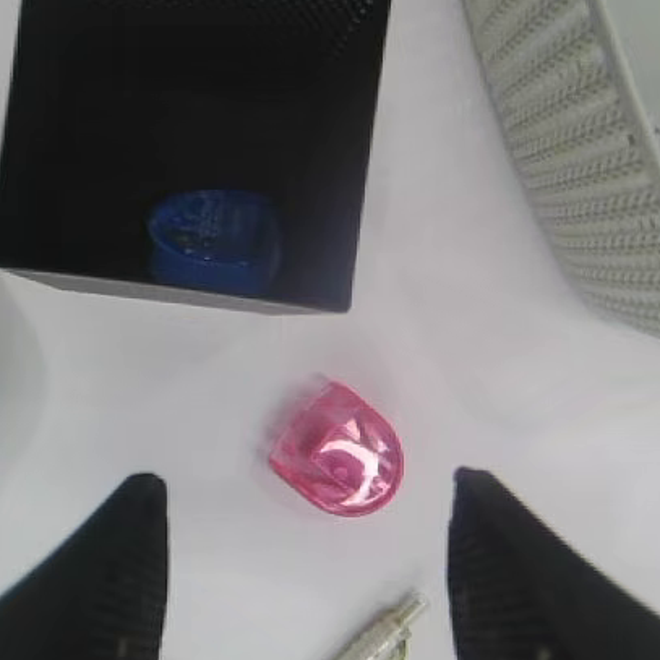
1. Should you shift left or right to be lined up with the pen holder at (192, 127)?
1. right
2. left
2
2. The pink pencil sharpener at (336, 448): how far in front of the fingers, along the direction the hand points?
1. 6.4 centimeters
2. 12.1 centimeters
2
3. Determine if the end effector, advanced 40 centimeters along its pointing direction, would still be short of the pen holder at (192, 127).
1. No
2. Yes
1
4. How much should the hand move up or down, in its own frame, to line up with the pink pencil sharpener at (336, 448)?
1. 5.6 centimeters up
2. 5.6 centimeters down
2
